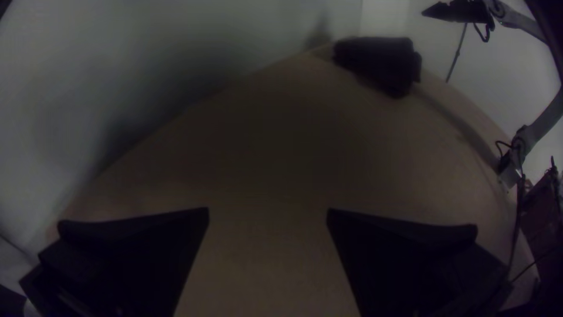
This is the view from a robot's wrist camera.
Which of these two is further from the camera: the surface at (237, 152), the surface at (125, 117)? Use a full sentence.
Between the surface at (237, 152) and the surface at (125, 117), the object deeper in the scene is the surface at (125, 117).
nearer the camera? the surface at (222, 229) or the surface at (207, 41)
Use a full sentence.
The nearer to the camera, of the surface at (222, 229) and the surface at (207, 41), is the surface at (222, 229).
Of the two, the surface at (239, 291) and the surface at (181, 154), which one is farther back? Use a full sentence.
As for the surface at (239, 291) and the surface at (181, 154), the farther away is the surface at (181, 154).
